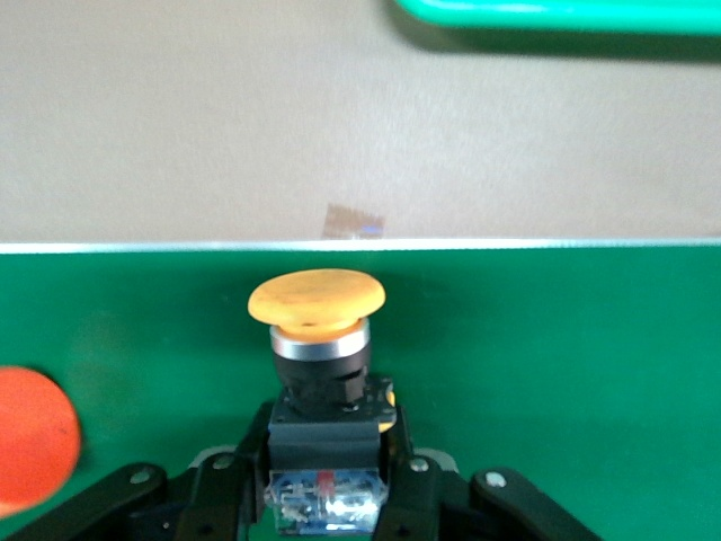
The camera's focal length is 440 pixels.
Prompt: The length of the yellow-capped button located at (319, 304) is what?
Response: 1.5 in

